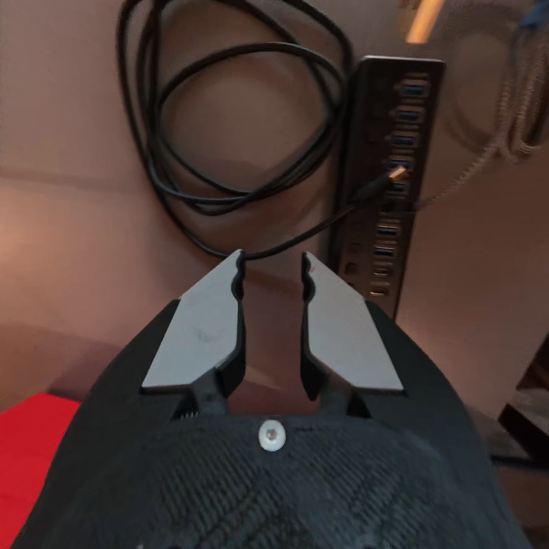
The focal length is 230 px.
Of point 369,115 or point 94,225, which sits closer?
point 369,115

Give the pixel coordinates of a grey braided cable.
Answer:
(511, 124)

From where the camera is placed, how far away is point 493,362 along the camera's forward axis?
186 millimetres

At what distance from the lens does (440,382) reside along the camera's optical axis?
0.064 m

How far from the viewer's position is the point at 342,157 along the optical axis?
15.3 centimetres

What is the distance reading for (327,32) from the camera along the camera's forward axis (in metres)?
0.151

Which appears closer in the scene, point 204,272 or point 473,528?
point 473,528

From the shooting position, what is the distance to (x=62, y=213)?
7.11 inches

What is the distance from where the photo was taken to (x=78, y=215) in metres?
0.180

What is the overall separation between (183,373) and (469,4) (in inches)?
10.21

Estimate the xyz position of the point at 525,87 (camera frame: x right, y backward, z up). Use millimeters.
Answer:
(164, -150, 122)

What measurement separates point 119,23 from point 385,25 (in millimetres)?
172

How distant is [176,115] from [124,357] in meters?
0.170

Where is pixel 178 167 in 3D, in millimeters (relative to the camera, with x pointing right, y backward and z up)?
(-71, -171, 79)

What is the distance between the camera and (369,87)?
0.135 meters

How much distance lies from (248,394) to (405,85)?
0.247m

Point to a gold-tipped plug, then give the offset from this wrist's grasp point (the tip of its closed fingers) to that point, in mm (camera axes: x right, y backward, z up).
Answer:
[397, 174], offset (72, 17, 44)

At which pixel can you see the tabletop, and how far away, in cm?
[59, 178], 17.6 cm

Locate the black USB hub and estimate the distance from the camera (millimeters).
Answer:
(383, 190), 144 millimeters

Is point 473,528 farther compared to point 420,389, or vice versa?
point 420,389

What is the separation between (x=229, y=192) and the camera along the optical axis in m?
0.169
